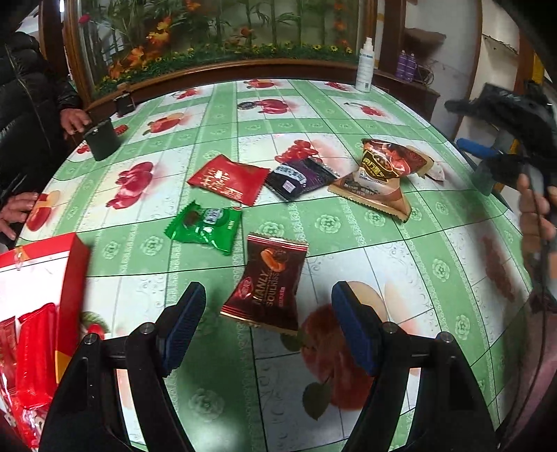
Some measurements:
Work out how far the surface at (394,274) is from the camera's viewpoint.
Roughly 0.145 m.

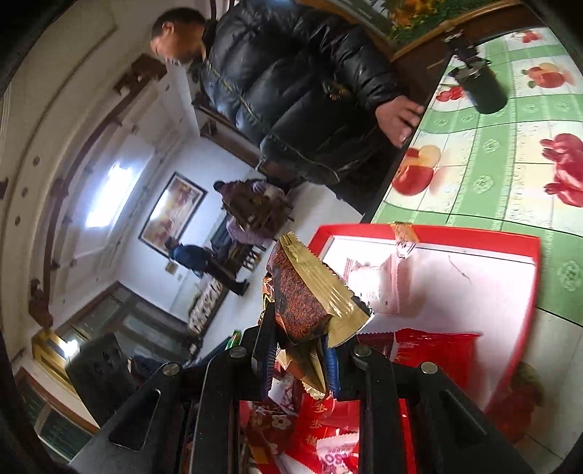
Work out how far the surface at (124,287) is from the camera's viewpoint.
Roughly 4.077 m.

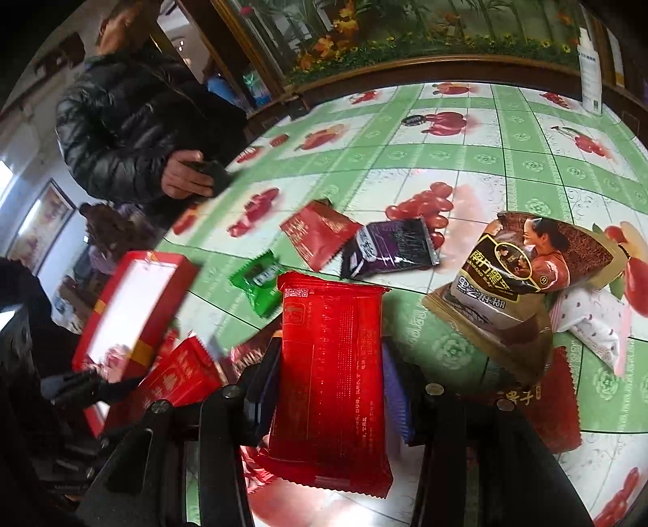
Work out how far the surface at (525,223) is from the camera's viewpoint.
Roughly 0.092 m.

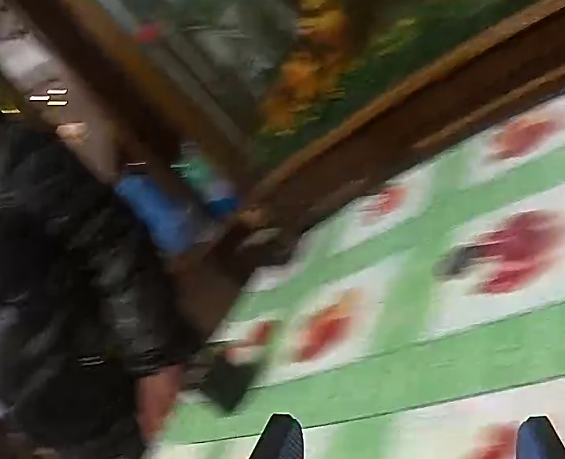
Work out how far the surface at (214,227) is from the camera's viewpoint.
Roughly 1.721 m.

